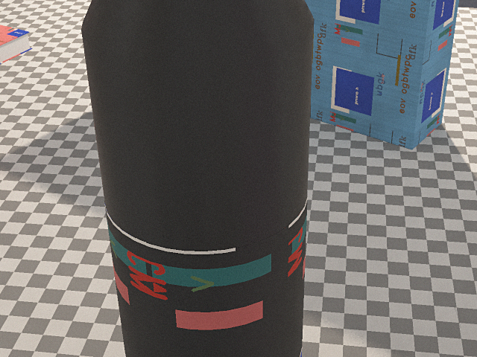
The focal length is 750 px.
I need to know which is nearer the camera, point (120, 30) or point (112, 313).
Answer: point (120, 30)
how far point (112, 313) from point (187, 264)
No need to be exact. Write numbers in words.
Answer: two hundred twelve millimetres
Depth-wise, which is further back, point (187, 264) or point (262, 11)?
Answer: point (187, 264)
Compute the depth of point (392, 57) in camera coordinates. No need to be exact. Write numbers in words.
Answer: six hundred thirty-two millimetres
